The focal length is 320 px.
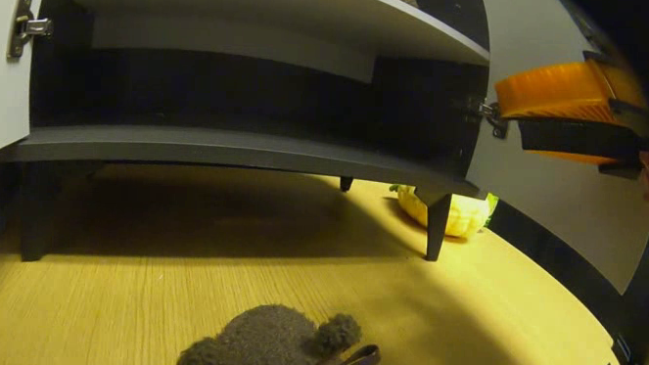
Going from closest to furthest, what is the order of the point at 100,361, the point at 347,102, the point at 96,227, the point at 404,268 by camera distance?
the point at 100,361 < the point at 96,227 < the point at 404,268 < the point at 347,102

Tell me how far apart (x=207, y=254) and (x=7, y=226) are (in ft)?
0.811

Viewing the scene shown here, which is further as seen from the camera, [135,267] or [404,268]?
[404,268]

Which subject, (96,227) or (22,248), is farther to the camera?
(96,227)

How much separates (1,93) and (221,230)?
0.280m

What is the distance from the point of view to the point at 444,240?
1.709 ft

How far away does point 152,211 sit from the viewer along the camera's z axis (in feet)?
1.110

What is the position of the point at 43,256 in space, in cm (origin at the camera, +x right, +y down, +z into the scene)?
(-25.5, 6.9, 19.4)

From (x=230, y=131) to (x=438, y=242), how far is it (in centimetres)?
31.5

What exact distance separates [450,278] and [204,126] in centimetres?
36.8

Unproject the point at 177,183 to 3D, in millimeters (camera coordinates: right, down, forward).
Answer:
(-224, -3, 446)

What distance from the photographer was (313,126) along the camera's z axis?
0.486 metres

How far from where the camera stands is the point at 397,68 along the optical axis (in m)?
0.526

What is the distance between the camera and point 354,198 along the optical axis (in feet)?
1.943

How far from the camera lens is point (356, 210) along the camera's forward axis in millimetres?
527

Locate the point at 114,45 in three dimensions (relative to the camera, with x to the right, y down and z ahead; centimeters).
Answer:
(-30.1, -27.9, 38.5)

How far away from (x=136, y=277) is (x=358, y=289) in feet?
0.710

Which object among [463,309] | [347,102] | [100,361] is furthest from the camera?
[347,102]

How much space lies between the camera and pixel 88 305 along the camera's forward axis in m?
0.166

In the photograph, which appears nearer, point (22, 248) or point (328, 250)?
point (22, 248)

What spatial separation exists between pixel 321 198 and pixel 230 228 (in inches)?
8.67

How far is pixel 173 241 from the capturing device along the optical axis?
0.291m

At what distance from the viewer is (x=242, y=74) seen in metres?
0.489
